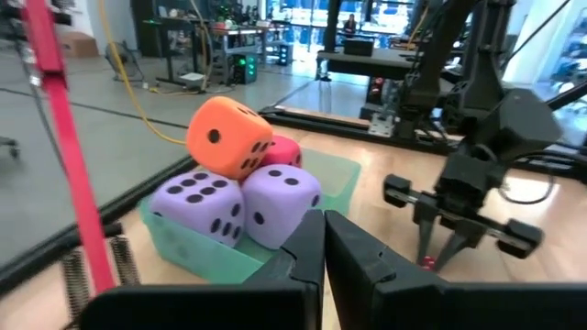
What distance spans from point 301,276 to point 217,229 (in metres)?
0.26

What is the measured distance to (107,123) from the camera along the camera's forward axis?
301.1 centimetres

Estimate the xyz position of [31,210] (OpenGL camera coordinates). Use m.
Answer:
(-1.552, -0.246, -1.726)

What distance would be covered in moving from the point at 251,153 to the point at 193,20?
4.23 meters

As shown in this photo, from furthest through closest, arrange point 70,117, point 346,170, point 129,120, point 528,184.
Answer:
1. point 129,120
2. point 528,184
3. point 346,170
4. point 70,117

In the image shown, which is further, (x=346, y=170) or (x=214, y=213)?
(x=346, y=170)

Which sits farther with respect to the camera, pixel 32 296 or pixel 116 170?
pixel 116 170

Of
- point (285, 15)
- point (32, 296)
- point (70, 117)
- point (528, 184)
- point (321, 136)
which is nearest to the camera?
point (70, 117)

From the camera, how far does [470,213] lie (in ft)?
1.13

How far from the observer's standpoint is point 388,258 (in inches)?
2.70

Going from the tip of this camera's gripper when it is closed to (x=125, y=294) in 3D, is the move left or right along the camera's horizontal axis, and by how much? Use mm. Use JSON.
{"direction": "left", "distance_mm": 31}

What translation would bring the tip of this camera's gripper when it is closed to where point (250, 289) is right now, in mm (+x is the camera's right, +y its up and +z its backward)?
(-15, 5, 74)

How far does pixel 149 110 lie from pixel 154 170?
150.8 centimetres

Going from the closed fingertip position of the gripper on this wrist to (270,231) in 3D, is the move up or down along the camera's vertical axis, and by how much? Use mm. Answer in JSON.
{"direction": "down", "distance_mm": 53}

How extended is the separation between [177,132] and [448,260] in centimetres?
293.6

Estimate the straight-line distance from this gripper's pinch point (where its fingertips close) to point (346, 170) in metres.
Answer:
0.35

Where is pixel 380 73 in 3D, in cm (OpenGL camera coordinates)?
(31.3, 35.2, -110.0)

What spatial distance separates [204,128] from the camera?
347 millimetres

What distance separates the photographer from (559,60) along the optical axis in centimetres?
447.5

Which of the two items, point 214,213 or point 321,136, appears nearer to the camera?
point 214,213

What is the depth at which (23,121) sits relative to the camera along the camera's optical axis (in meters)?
2.87

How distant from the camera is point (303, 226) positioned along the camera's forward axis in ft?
0.30

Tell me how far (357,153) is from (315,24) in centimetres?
475.7

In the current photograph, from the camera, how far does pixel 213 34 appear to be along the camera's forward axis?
416.6cm

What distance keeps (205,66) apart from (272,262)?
4.84 m

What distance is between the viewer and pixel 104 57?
561.0 cm

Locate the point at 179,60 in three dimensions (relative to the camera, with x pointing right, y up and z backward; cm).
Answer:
(-190.6, 176.0, -483.6)
